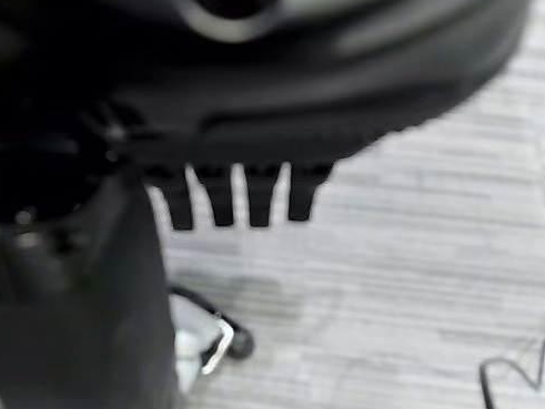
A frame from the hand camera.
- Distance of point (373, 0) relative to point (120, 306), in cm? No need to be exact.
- approx. 6 cm
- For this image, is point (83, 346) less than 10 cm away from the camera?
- yes
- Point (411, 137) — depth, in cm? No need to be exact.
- approx. 66 cm
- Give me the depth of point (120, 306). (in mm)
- approx. 59 mm
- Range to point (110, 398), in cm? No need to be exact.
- approx. 7 cm
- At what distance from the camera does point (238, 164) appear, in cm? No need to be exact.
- approx. 6 cm
